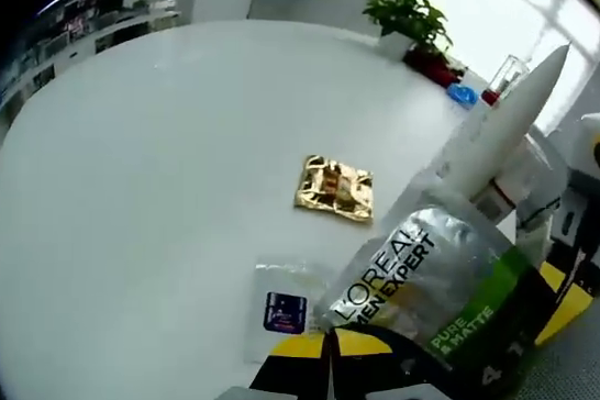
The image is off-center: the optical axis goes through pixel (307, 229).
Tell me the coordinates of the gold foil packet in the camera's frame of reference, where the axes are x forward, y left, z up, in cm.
(18.6, -1.1, 3.7)

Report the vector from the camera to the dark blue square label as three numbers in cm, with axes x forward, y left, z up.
(12.4, 2.0, -4.3)

